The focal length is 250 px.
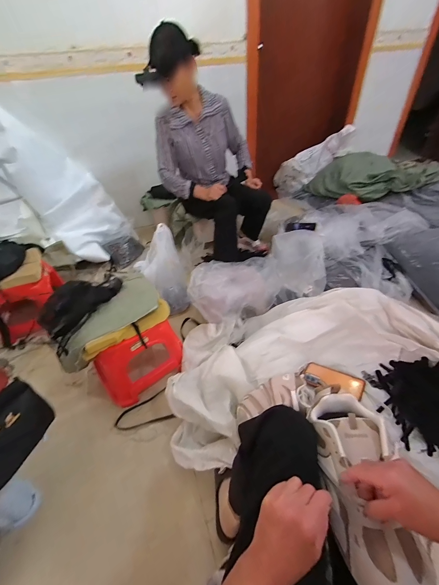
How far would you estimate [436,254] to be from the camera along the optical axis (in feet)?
4.139

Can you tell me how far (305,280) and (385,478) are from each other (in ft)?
3.360

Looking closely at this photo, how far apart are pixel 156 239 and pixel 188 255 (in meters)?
0.412

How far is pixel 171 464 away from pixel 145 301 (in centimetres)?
49.4

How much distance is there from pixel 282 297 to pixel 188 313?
17.26 inches

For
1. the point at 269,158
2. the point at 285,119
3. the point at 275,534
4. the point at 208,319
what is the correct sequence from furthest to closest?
the point at 269,158, the point at 285,119, the point at 208,319, the point at 275,534

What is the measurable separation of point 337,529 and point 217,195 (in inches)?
46.25

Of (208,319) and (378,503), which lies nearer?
(378,503)

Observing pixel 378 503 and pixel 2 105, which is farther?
pixel 2 105

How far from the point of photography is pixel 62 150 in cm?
149.0

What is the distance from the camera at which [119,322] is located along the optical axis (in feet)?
2.619

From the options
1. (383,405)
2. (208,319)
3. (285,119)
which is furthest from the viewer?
(285,119)

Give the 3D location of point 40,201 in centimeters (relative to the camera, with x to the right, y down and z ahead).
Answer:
(-104.3, -53.0, 146.3)

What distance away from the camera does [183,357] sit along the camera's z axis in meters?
0.964

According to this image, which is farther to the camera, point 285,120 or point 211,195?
point 285,120

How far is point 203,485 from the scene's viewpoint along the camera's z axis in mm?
739

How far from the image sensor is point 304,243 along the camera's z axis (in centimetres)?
122.0

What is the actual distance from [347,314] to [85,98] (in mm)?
1702

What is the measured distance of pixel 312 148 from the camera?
211.7cm

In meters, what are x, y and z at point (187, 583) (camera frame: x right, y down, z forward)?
(-0.074, 0.675, 0.581)

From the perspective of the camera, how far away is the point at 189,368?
93.2 cm

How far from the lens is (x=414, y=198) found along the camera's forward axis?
1.588 meters

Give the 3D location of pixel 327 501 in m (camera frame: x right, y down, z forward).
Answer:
(0.138, 0.269, 0.322)
